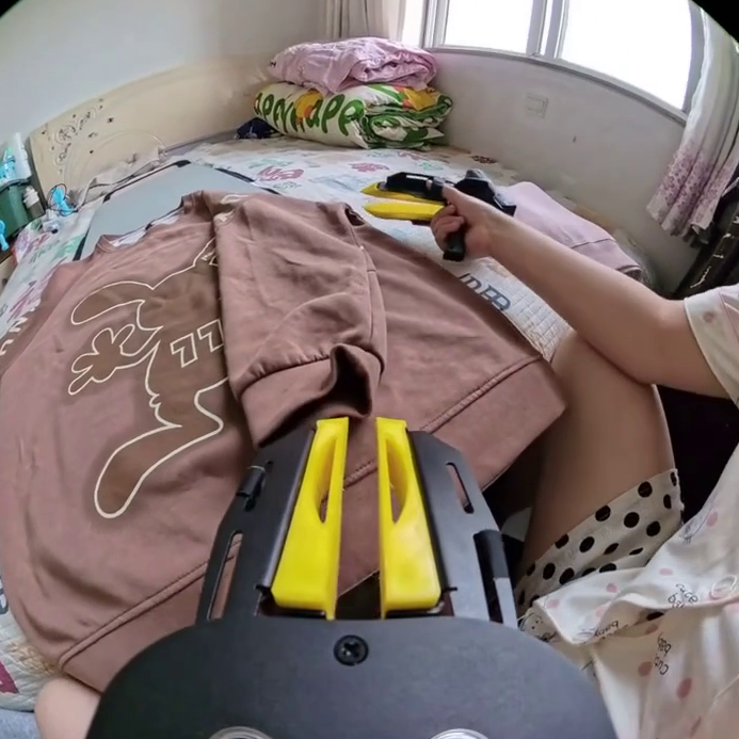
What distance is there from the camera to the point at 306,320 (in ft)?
1.052

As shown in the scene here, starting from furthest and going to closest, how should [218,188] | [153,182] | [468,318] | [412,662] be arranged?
[153,182] → [218,188] → [468,318] → [412,662]

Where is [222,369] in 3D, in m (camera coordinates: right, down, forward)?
(-0.155, -0.003, 0.296)

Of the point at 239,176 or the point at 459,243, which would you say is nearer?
the point at 459,243

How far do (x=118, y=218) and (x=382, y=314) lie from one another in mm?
982

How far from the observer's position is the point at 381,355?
0.296m

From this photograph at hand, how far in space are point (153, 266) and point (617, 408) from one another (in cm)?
71.8

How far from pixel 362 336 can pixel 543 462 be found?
0.846 ft

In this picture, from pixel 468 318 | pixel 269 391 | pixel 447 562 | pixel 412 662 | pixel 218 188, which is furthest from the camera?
pixel 218 188

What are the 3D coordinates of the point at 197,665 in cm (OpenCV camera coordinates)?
(-3.1, 5.2, 3.1)

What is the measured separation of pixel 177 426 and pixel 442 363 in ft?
0.899

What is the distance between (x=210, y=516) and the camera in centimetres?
19.8

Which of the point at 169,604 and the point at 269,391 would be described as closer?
the point at 169,604

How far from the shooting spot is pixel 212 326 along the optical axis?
336 millimetres

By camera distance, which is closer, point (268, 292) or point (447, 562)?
point (447, 562)

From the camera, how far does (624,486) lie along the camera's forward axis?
22.1 centimetres

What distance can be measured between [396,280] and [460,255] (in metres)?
0.103

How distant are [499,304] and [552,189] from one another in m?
1.190

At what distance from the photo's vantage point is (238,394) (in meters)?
0.262

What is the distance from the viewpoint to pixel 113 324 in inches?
13.47

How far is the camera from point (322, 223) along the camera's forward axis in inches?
20.02

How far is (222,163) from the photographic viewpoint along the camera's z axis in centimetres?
104.7

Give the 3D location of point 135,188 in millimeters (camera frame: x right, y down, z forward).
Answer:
(-998, -848, 954)
